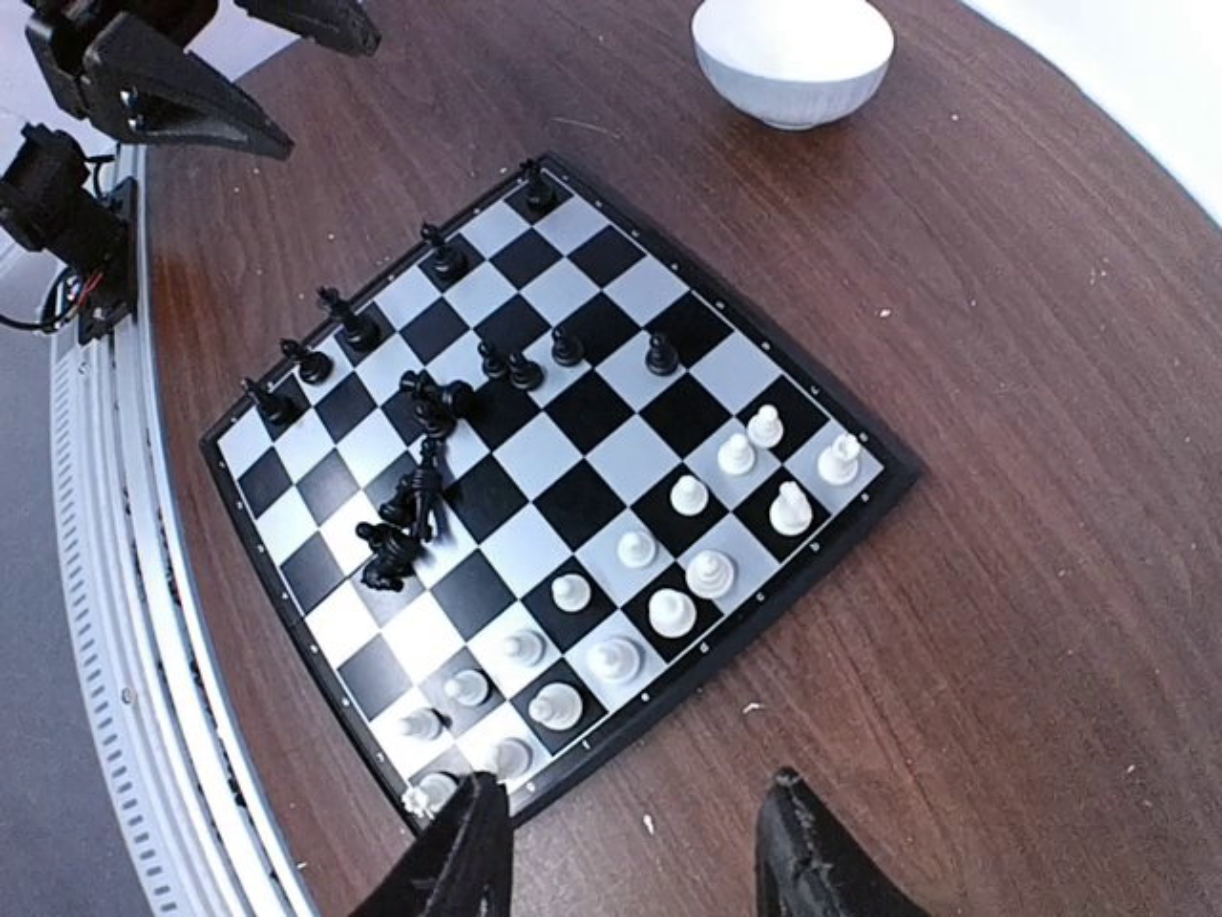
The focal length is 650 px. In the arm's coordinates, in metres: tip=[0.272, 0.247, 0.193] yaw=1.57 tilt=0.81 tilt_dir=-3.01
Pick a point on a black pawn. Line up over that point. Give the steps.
Black pawn: pixel (316, 363)
Where the gripper would land: (688, 742)
Gap right in the image ≈ -0.194 m
Gap up in the image ≈ 0.189 m
Image right, in the arm's axes = (cos(yaw), sin(yaw)) = (cos(1.57), sin(1.57)) = (0.001, 1.000)
Image up, in the arm's axes = (-sin(yaw), cos(yaw)) = (-1.000, 0.001)
Move = gap right × image right + gap up × image up = -0.194 × (0.001, 1.000) + 0.189 × (-1.000, 0.001) = (-0.189, -0.194) m
New position = tip + move = (0.272, 0.247) + (-0.189, -0.194) = (0.083, 0.053) m
Length of the move = √((-0.189)² + (-0.194)²) = 0.271 m
Lined up already (within 0.02 m)? 0.271 ≥ 0.02, so no
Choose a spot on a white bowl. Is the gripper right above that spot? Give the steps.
White bowl: pixel (787, 58)
Where the gripper would land: (688, 742)
Gap right in the image ≈ 0.091 m
Gap up in the image ≈ 0.395 m
Image right, in the arm's axes = (cos(yaw), sin(yaw)) = (cos(1.57), sin(1.57)) = (0.001, 1.000)
Image up, in the arm's axes = (-sin(yaw), cos(yaw)) = (-1.000, 0.001)
Move = gap right × image right + gap up × image up = 0.091 × (0.001, 1.000) + 0.395 × (-1.000, 0.001) = (-0.395, 0.091) m
New position = tip + move = (0.272, 0.247) + (-0.395, 0.091) = (-0.123, 0.338) m
Length of the move = √((-0.395)² + 0.091²) = 0.405 m
Lined up (within 0.02 m)? 0.405 ≥ 0.02, so no
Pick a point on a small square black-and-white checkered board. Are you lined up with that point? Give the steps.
Small square black-and-white checkered board: pixel (562, 467)
Where the gripper would land: (688, 742)
Gap right in the image ≈ -0.052 m
Gap up in the image ≈ 0.122 m
Image right, in the arm's axes = (cos(yaw), sin(yaw)) = (cos(1.57), sin(1.57)) = (0.001, 1.000)
Image up, in the arm's axes = (-sin(yaw), cos(yaw)) = (-1.000, 0.001)
Move = gap right × image right + gap up × image up = -0.052 × (0.001, 1.000) + 0.122 × (-1.000, 0.001) = (-0.122, -0.052) m
New position = tip + move = (0.272, 0.247) + (-0.122, -0.052) = (0.150, 0.195) m
Length of the move = √((-0.122)² + (-0.052)²) = 0.133 m
Lined up (within 0.02 m)? 0.133 ≥ 0.02, so no
